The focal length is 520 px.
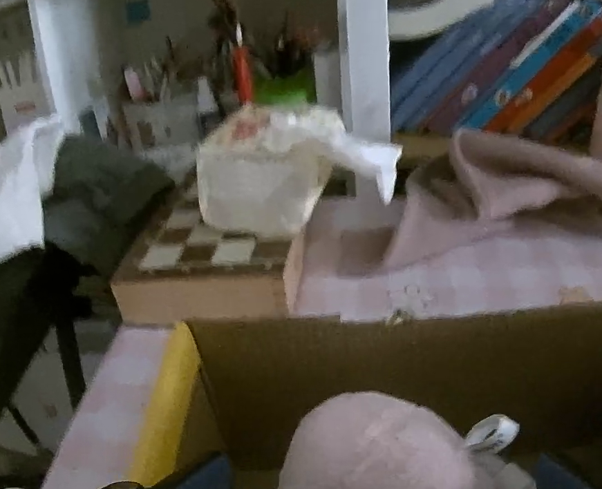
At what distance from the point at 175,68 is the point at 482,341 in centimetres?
66.0

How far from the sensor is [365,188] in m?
0.557

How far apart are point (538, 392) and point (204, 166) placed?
0.943 feet

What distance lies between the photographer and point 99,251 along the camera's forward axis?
519 mm

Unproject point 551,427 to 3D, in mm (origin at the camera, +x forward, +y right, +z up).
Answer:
(242, 134, -97)

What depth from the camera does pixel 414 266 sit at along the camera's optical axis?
0.441m

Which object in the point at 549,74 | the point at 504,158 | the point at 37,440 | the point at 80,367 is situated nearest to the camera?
the point at 504,158

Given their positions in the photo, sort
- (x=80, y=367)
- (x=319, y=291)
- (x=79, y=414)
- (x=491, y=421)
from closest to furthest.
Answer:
(x=491, y=421) < (x=79, y=414) < (x=319, y=291) < (x=80, y=367)

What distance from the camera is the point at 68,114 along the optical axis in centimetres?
65.8

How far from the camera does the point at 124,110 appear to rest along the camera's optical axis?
71.2 centimetres

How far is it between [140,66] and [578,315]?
0.767 metres

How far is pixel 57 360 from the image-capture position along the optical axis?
2.974 ft

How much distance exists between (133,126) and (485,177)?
1.653 ft

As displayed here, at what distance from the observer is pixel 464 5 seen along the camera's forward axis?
48.4 cm

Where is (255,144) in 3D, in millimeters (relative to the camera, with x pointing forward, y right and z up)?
(380, -35, 75)

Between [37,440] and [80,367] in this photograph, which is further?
[37,440]

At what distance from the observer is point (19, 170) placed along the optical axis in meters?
0.479

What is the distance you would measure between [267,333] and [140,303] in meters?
0.209

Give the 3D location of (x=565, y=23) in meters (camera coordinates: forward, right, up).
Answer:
(0.502, 0.288, 0.271)

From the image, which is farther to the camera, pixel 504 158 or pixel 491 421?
pixel 504 158

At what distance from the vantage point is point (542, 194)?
44.8cm

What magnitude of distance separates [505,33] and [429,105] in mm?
127

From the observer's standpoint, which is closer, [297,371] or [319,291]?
[297,371]
